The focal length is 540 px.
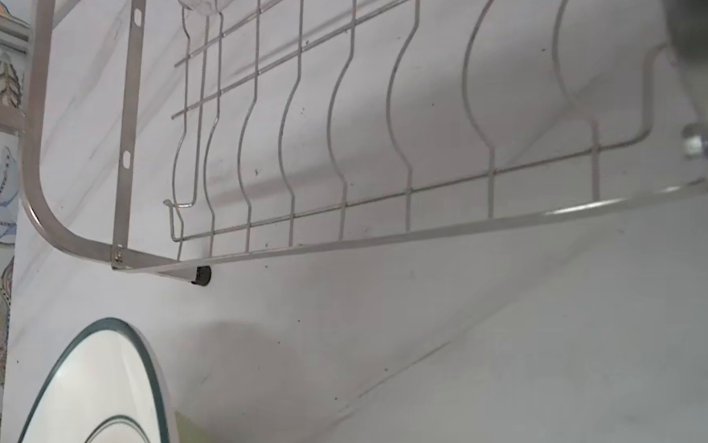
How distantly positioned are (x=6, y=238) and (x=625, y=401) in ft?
2.535

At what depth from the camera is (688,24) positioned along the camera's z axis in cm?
13.1

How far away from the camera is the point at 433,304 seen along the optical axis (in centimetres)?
29.3

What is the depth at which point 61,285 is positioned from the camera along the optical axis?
0.557 m

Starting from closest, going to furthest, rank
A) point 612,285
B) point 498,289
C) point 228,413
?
point 612,285, point 498,289, point 228,413

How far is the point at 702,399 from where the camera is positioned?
231mm

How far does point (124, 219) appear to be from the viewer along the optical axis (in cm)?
34.3

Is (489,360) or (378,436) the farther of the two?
(378,436)

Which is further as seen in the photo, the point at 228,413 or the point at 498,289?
the point at 228,413

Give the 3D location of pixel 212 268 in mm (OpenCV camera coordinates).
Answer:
(-107, 32, 402)

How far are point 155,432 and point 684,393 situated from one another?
7.48 inches

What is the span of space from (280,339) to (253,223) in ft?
0.265

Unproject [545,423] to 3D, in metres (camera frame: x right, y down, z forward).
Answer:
(0.076, 0.081, 0.254)

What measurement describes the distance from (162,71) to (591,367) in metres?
0.405

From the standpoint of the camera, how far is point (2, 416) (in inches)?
24.08

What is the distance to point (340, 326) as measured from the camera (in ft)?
1.058

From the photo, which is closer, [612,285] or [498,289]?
[612,285]

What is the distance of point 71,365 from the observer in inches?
8.04

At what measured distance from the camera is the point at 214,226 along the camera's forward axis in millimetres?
406

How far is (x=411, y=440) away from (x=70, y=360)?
17.4cm

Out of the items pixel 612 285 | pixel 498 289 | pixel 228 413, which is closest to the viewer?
pixel 612 285

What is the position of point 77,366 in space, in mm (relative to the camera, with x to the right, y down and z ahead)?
(-114, 56, 202)
